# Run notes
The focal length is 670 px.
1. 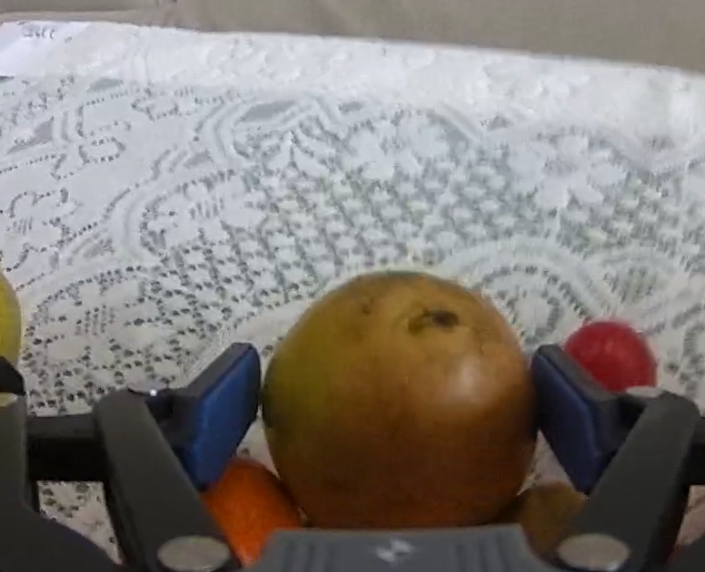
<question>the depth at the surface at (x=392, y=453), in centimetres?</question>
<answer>11.4</answer>
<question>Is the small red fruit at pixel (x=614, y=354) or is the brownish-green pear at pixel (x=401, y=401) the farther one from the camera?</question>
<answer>small red fruit</answer>
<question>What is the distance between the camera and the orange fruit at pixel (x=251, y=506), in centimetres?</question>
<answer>12.9</answer>
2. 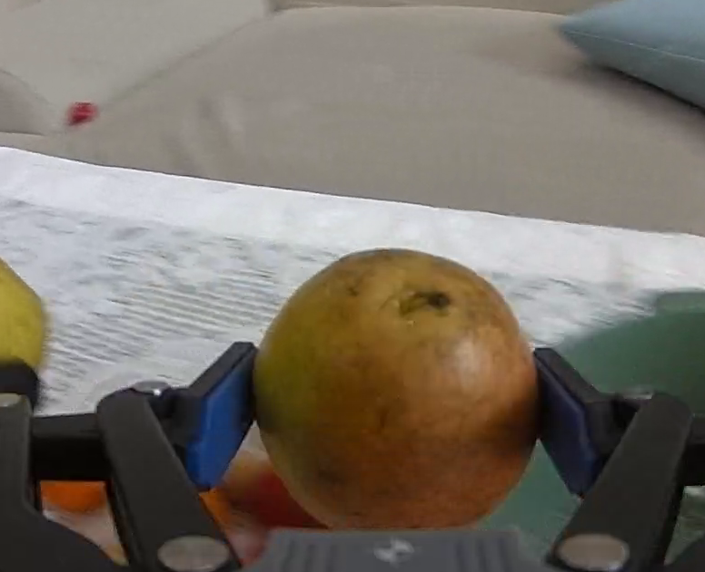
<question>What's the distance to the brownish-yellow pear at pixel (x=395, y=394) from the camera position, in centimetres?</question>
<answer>10.9</answer>
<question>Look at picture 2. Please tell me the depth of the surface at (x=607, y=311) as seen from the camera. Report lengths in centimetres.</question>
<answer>38.4</answer>
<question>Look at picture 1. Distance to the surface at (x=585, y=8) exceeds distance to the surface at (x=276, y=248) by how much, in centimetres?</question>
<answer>13.8</answer>
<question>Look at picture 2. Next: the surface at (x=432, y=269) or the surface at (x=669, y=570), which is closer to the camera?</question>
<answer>surface at (x=669, y=570)</answer>
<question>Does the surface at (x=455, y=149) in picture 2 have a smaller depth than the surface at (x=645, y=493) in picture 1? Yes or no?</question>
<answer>No.</answer>
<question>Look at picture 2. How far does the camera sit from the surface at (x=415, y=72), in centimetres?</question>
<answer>71.5</answer>
